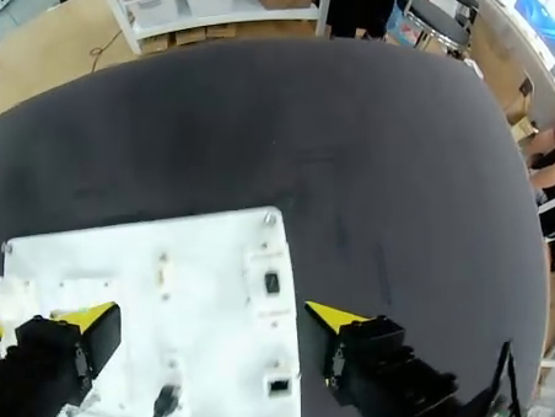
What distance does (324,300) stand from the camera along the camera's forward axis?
0.630 ft

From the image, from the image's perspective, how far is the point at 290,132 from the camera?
0.234m

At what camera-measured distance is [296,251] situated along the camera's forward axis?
20.2 cm

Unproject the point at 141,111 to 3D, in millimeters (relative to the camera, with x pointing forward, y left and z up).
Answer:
(229, 135, 103)

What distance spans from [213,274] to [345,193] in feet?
0.421

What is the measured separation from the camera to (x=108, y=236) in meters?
0.183

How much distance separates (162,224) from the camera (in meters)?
0.192

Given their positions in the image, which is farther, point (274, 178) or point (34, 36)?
point (34, 36)

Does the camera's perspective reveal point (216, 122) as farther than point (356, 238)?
Yes

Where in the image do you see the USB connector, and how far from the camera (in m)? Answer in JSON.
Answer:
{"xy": [270, 284], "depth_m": 0.164}

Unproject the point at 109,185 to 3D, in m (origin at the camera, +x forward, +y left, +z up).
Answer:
(0.202, 0.152, 0.023)

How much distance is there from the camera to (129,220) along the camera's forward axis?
0.195 metres

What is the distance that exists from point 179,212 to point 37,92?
5.688ft

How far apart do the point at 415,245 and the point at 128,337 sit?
0.257 meters

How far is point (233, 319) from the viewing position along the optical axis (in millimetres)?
176

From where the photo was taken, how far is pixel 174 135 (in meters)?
0.223

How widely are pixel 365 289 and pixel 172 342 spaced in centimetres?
15.7

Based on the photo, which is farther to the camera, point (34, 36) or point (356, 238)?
point (34, 36)
